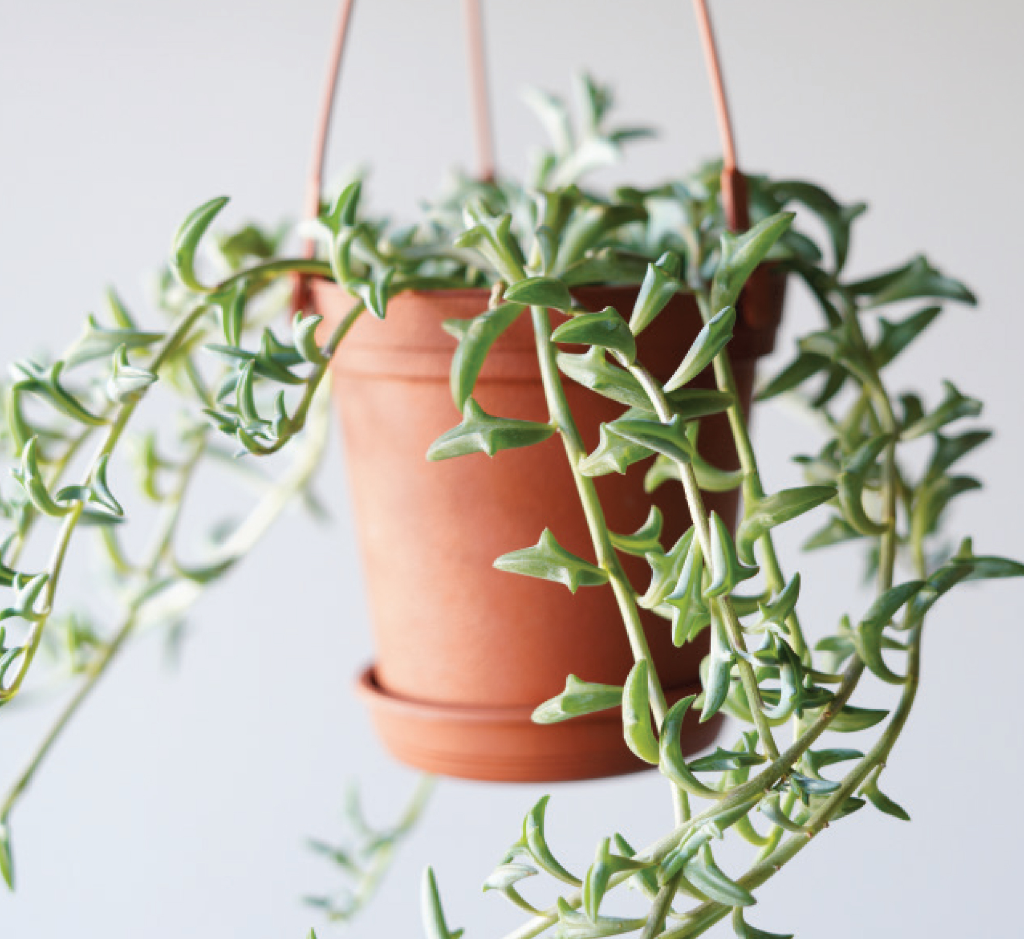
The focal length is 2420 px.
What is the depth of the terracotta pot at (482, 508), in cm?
64.1
